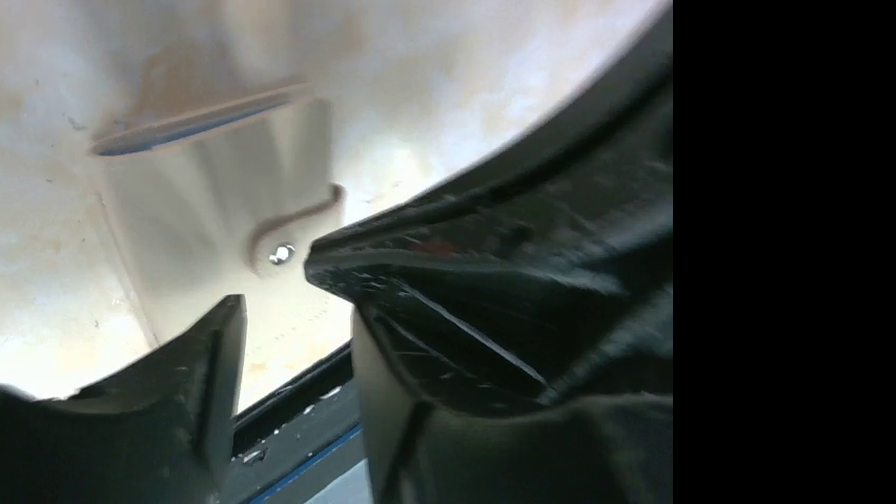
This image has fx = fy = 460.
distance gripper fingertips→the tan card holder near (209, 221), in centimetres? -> Around 4.1 cm
